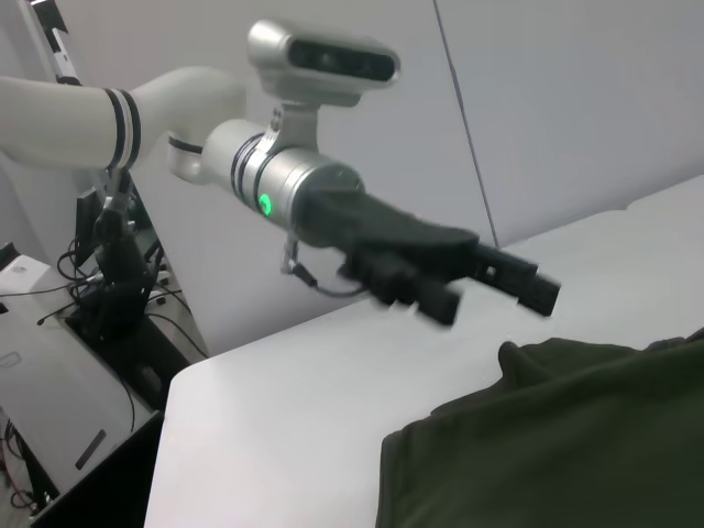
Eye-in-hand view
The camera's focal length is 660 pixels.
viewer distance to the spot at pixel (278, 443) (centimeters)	57
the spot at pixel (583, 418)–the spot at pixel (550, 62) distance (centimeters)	48
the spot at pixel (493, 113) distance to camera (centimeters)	80
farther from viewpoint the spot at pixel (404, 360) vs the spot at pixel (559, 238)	spot at pixel (559, 238)
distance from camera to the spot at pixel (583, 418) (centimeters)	46
